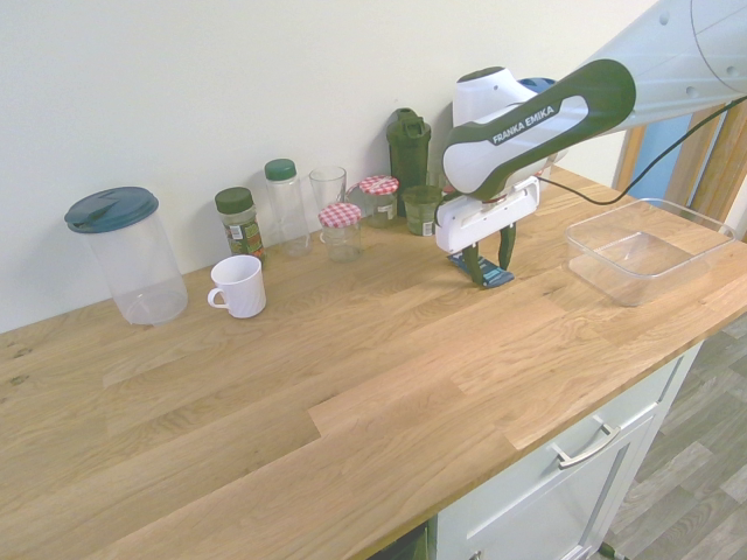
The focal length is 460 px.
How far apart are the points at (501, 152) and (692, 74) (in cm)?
18.4
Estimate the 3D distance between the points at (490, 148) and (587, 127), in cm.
11.4
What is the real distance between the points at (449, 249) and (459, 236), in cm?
2.5
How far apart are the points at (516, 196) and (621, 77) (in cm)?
36.4
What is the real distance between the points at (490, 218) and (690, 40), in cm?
39.7
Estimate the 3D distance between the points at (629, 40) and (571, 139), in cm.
9.1
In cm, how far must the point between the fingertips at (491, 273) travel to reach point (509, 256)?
4.4
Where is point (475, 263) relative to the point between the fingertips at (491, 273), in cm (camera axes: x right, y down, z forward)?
-4.1, -1.7, -5.0
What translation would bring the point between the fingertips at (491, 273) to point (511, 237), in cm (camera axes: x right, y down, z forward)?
2.6, -6.2, -3.2
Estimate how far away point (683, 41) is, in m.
0.368
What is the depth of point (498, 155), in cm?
52.0
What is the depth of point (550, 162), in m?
0.593
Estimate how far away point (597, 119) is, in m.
0.422
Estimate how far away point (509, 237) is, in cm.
79.9
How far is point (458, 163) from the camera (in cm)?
56.3
